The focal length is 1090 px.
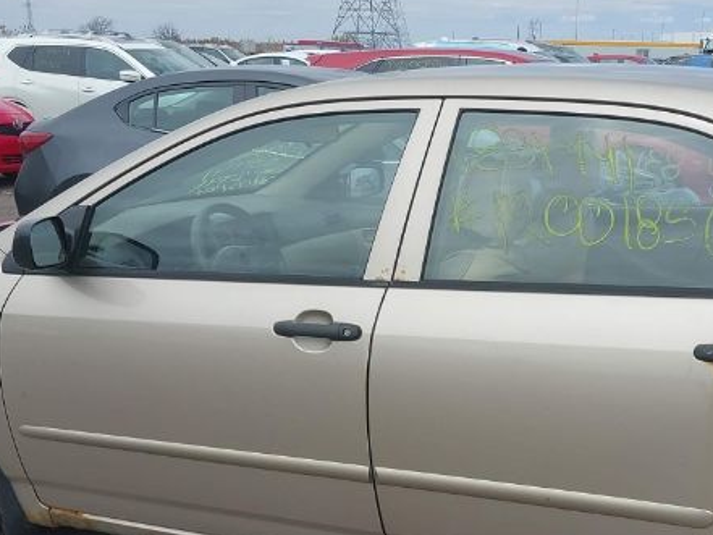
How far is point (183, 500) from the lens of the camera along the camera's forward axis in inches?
127

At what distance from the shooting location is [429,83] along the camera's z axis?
3084 mm

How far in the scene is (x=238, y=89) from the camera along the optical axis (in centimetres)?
796

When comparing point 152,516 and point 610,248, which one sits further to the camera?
point 152,516

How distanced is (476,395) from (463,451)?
0.53 ft

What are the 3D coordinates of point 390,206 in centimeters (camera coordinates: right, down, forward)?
(9, -16, 294)

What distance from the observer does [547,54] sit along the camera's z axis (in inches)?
864

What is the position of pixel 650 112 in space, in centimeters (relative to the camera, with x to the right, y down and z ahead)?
(74, -39, 273)

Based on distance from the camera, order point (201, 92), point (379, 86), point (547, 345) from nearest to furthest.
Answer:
point (547, 345)
point (379, 86)
point (201, 92)

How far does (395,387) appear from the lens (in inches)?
110

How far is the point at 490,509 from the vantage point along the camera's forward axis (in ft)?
9.04

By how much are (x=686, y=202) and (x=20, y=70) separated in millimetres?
14150

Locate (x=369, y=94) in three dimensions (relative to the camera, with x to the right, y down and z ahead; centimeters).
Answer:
(4, -48, 313)

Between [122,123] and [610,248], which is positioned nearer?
[610,248]

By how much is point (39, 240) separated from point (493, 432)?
1.52 meters

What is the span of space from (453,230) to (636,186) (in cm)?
48

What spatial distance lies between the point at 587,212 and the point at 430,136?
1.59 feet

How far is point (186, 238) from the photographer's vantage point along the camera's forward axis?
3.30 m

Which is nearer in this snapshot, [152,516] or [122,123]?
[152,516]

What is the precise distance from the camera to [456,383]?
2.71 m

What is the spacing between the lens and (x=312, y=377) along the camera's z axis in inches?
114

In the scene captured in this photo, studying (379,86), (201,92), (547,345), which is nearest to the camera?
(547,345)

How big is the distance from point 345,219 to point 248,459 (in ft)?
2.38
